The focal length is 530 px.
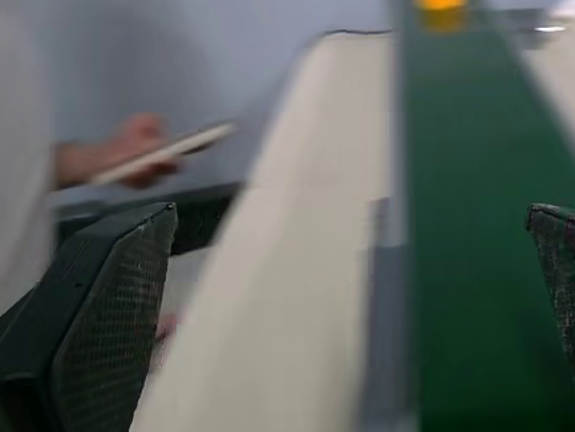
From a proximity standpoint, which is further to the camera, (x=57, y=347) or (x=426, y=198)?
(x=426, y=198)

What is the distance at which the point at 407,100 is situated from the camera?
0.949 ft

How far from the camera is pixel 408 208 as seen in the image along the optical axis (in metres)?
0.200

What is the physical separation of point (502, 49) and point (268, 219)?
19.4cm

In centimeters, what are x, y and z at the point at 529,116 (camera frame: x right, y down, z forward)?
(11.9, -4.9, 25.2)

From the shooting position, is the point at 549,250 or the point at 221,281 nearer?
the point at 549,250

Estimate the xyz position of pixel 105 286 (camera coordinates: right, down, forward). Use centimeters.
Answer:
(-2.4, 0.9, 7.1)

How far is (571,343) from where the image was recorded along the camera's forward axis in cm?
8.9

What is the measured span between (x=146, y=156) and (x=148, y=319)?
583mm

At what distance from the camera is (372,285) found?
6.57 inches

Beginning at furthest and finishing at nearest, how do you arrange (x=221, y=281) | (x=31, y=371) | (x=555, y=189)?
(x=221, y=281), (x=555, y=189), (x=31, y=371)

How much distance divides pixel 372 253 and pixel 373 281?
0.016m

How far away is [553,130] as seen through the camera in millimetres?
237

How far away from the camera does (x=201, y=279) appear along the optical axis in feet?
1.020

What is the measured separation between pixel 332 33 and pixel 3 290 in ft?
1.601

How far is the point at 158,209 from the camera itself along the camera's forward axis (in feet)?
0.328

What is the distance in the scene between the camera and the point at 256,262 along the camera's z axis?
1.042 ft

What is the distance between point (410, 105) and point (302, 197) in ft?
0.368

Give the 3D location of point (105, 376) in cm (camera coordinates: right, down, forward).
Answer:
(-2.4, 2.1, 7.2)

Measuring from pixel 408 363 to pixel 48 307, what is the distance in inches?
3.72

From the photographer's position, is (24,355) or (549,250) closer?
(24,355)

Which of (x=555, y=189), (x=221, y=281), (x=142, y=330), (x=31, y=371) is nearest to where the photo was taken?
(x=31, y=371)

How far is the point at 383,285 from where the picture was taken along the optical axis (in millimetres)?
165
